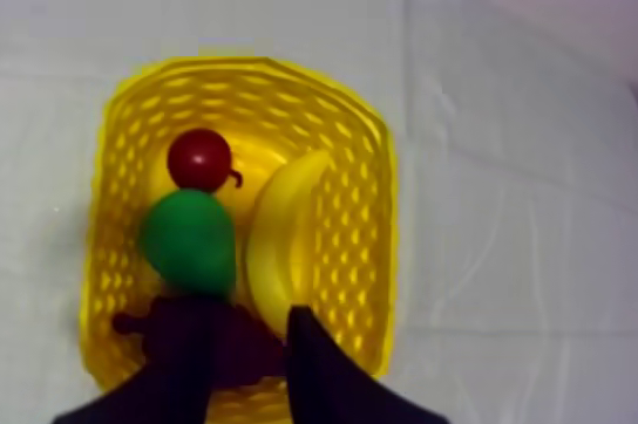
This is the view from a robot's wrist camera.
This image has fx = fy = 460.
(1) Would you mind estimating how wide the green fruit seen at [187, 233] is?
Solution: 6.3 centimetres.
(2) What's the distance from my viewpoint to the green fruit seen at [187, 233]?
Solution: 28.5 centimetres.
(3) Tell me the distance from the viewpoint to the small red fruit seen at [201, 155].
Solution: 31.1 centimetres.
